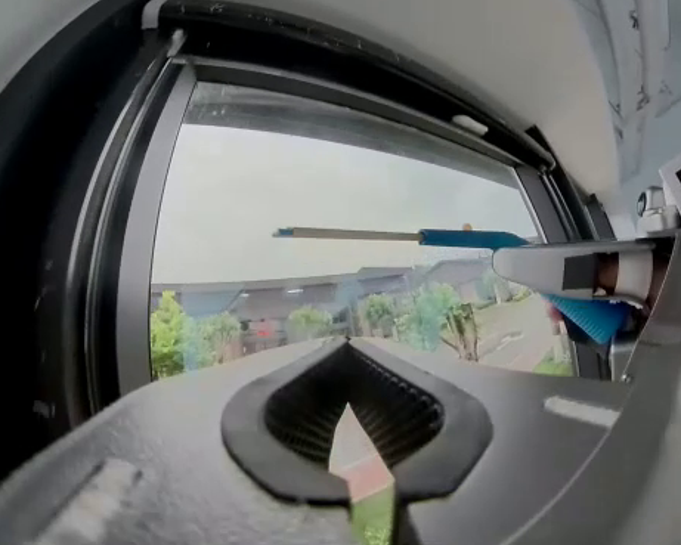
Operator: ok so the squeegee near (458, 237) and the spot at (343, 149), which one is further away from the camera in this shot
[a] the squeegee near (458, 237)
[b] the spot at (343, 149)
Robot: [b]
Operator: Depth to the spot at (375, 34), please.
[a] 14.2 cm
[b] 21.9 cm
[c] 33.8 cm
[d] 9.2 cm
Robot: [b]
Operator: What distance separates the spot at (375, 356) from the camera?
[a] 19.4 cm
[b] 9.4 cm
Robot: [b]
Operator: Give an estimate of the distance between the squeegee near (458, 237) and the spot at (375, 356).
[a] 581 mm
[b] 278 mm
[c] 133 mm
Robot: [c]
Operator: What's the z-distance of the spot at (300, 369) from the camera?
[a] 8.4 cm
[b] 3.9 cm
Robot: [a]
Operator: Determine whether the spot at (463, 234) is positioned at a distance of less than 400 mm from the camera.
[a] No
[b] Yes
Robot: [b]
